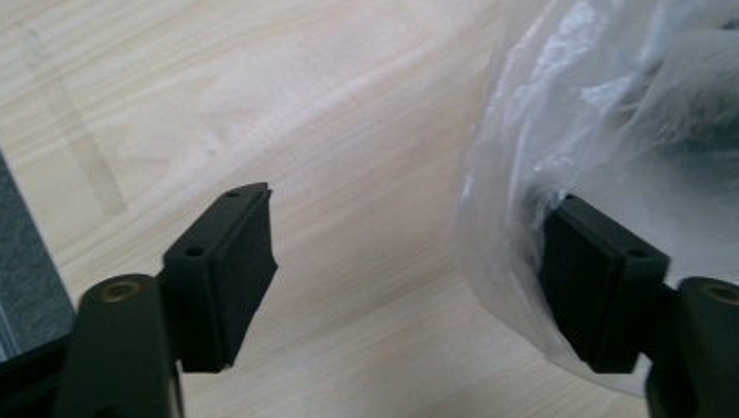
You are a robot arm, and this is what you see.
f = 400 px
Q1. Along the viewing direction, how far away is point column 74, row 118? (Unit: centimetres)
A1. around 15.8cm

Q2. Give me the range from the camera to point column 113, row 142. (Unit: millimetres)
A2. around 157mm

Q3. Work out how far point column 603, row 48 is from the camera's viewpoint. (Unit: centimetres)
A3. around 13.2cm

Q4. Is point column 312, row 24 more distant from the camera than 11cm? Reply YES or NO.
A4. YES

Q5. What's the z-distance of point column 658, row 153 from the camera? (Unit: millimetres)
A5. around 142mm

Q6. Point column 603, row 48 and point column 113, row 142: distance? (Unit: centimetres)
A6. around 18.3cm

